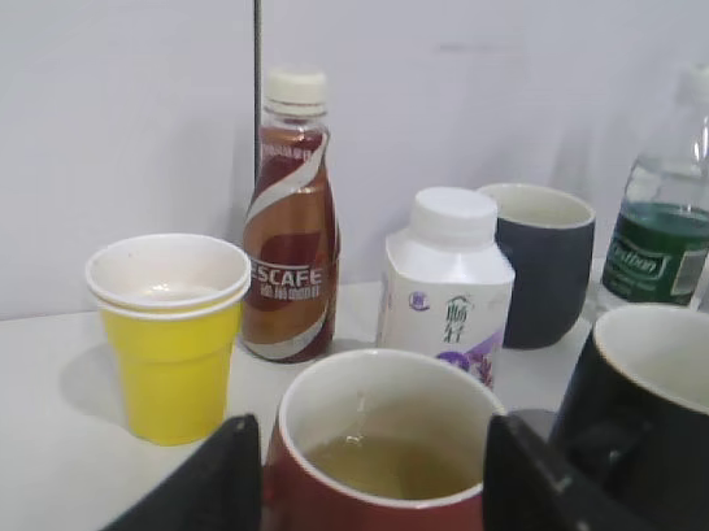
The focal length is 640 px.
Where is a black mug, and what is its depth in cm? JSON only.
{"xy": [536, 227], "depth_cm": 37.4}
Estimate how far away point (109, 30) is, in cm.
34.0
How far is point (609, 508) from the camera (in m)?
0.085
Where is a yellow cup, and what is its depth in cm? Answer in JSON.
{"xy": [173, 351], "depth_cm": 27.4}
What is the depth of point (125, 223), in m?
0.388
